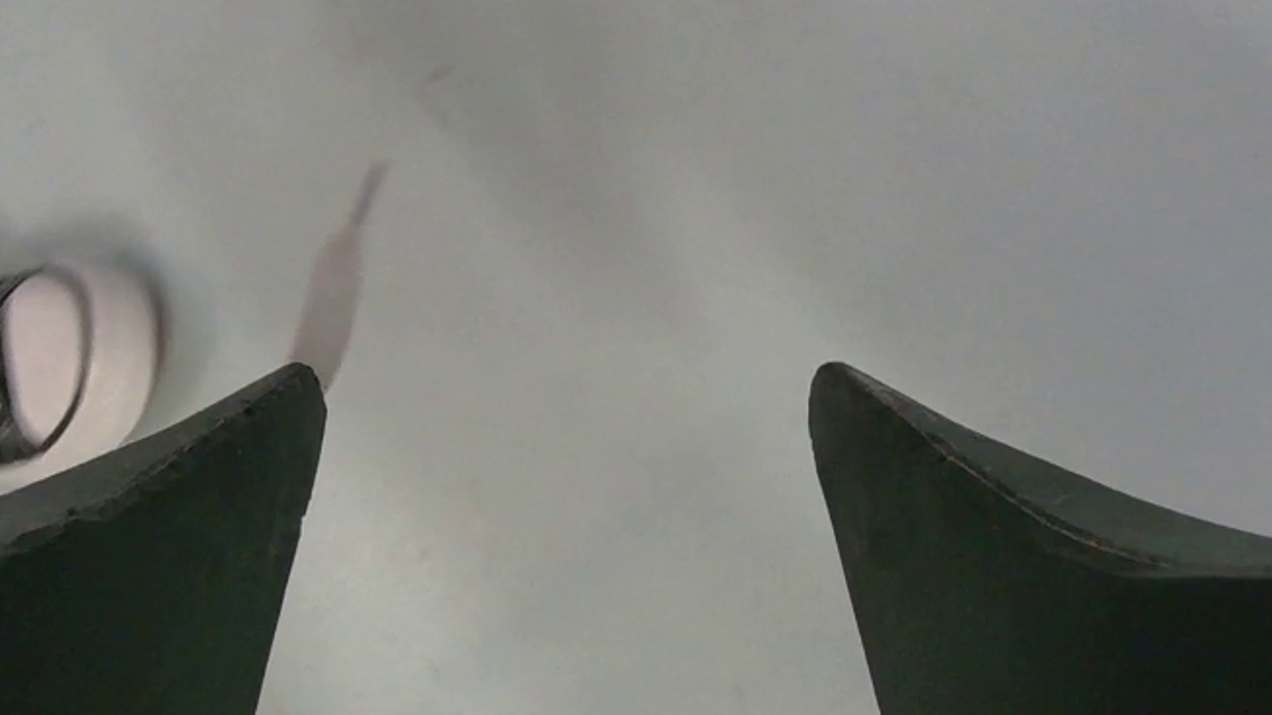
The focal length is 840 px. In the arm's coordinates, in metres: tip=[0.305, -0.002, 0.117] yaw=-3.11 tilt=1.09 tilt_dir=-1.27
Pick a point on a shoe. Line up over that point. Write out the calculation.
Shoe: pixel (4, 376)
Spot straight below the gripper: (739, 393)
Gap right in the picture: about -0.290 m
Gap up in the picture: about 0.009 m
Picture right, in the arm's axes = (cos(yaw), sin(yaw)) = (cos(-3.11), sin(-3.11)) = (-1.000, -0.032)
Picture up, in the arm's axes = (-sin(yaw), cos(yaw)) = (0.032, -1.000)
Move = gap right * picture right + gap up * picture up = -0.290 * (-1.000, -0.032) + 0.009 * (0.032, -1.000) = (0.290, 0.000) m
Goal = tip + move = (0.305, -0.002) + (0.290, 0.000) = (0.595, -0.002) m
Length of the move = sqrt(0.290^2 + 0.000^2) = 0.290 m
Lined up before the move (within 0.02 m)? 0.290 >= 0.02, so no
